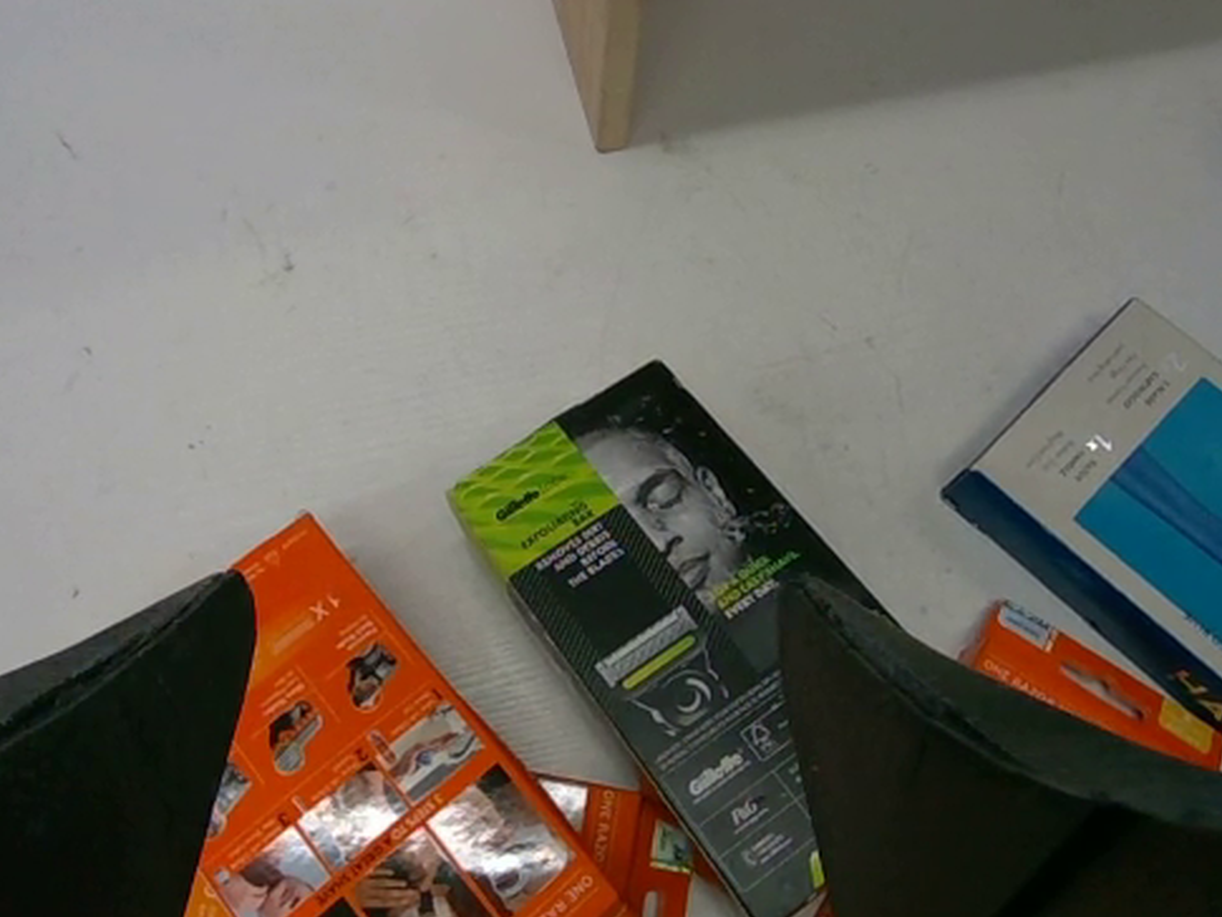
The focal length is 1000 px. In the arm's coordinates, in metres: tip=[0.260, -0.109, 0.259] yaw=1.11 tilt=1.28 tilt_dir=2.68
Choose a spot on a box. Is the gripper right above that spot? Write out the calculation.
Box: pixel (633, 530)
Going straight down, the gripper lands at: (537, 768)
Offset right in the picture ≈ 0.032 m
Offset up in the picture ≈ 0.076 m
Picture right, in the arm's axes = (cos(yaw), sin(yaw)) = (cos(1.11), sin(1.11)) = (0.445, 0.896)
Picture up, in the arm's axes = (-sin(yaw), cos(yaw)) = (-0.896, 0.445)
Move = offset right × picture right + offset up × picture up = 0.032 × (0.445, 0.896) + 0.076 × (-0.896, 0.445) = (-0.054, 0.062) m
Goal = tip + move = (0.260, -0.109) + (-0.054, 0.062) = (0.206, -0.047) m
Length of the move = √((-0.054)² + 0.062²) = 0.082 m
Lined up (within 0.02 m)? 0.082 ≥ 0.02, so no
